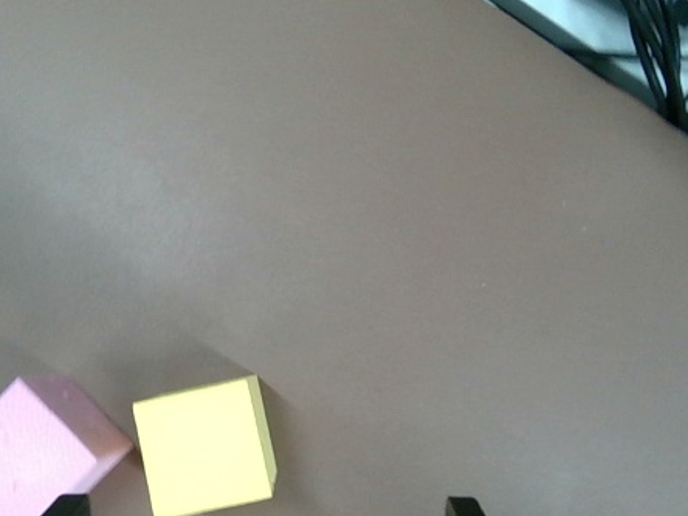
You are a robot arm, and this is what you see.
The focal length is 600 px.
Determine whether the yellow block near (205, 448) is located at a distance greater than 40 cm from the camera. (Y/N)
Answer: N
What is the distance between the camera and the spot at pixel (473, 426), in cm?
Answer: 36.4
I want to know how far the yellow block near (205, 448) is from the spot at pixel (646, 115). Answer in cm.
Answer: 33.9
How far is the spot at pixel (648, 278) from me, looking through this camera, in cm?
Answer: 38.4
